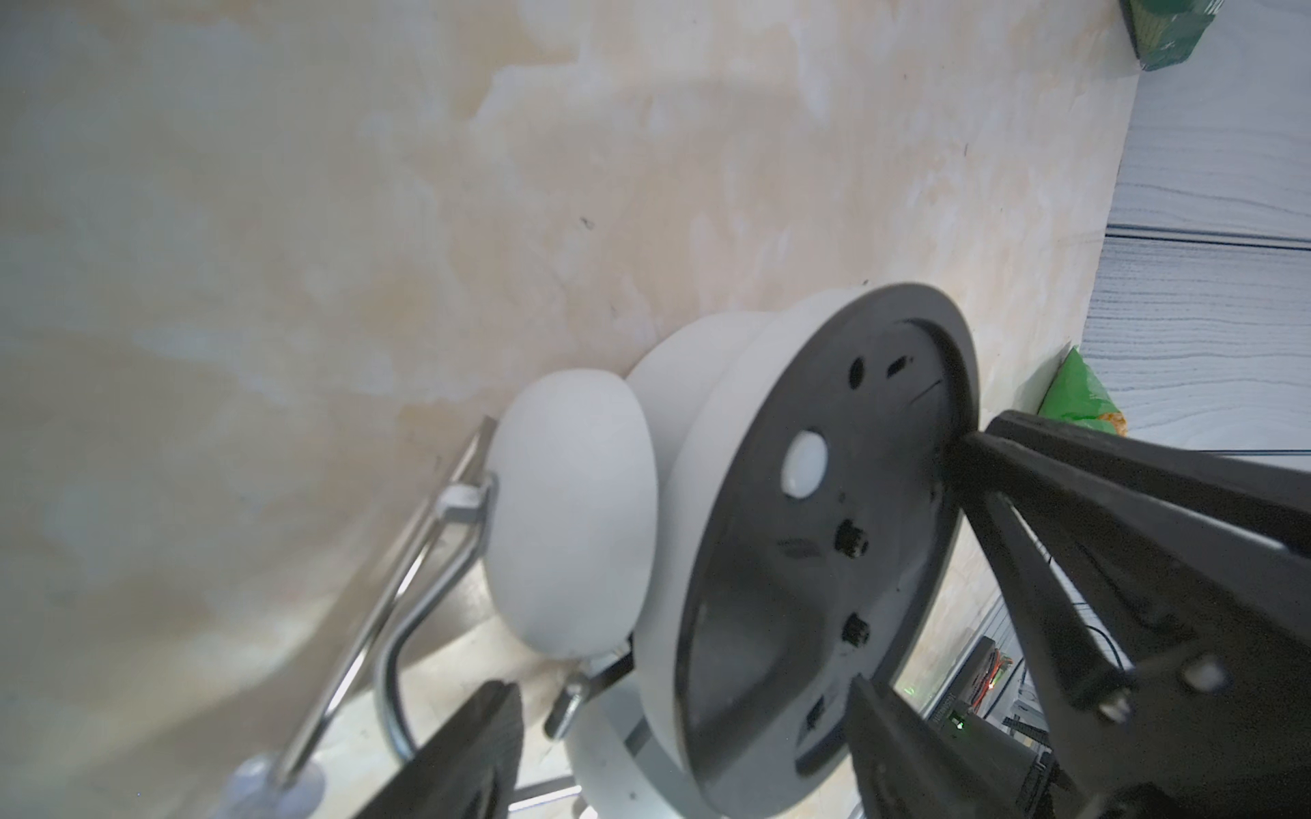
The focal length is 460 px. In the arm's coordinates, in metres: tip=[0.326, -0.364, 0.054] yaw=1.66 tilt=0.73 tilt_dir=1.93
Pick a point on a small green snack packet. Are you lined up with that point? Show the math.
Small green snack packet: at (1076, 402)
Spot straight below the gripper: (668, 689)
Gap right in the image ~ 0.392 m
Gap up in the image ~ -0.004 m
Image right, in the arm's axes = (cos(yaw), sin(yaw)) = (cos(1.66), sin(1.66)) = (-0.089, 0.996)
Image up, in the arm's axes = (-sin(yaw), cos(yaw)) = (-0.996, -0.089)
Move = gap right * image right + gap up * image up = 0.392 * (-0.089, 0.996) + (-0.004) * (-0.996, -0.089) = (-0.031, 0.391) m
Target = tip + move = (0.326, -0.364) + (-0.031, 0.391) = (0.295, 0.027) m
Distance to move = sqrt((-0.031)**2 + 0.391**2) = 0.392 m
Lined up (within 0.02 m)? 0.392 >= 0.02, so no
